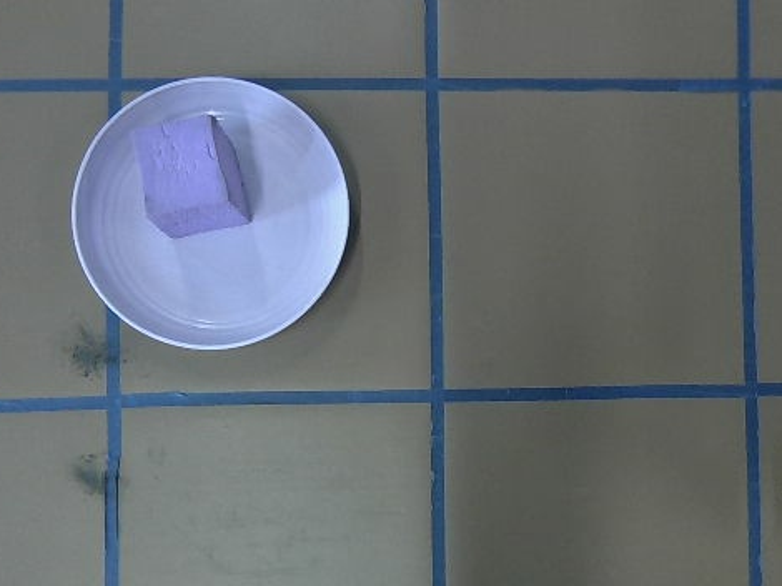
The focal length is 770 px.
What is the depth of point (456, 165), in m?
0.591
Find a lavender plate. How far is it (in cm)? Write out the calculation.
Position in the image: (268, 288)
Edge pixels: (72, 198), (348, 229)
Size in pixels = √((348 − 72)² + (229 − 198)²) = 278 px
Actual size ≈ 19.9 cm
Distance = focal length × actual size ÷ size in pixels = 770 × 19.9 ÷ 278 = 55.1 cm
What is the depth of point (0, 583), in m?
0.565
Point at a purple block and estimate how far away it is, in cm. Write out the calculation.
Position in the image: (190, 177)
Edge pixels: (178, 118), (202, 232)
Size in pixels = √((202 − 178)² + (232 − 118)²) = 116 px
Actual size ≈ 8.0 cm
Distance = focal length × actual size ÷ size in pixels = 770 × 8.0 ÷ 116 = 53.1 cm
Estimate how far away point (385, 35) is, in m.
0.593
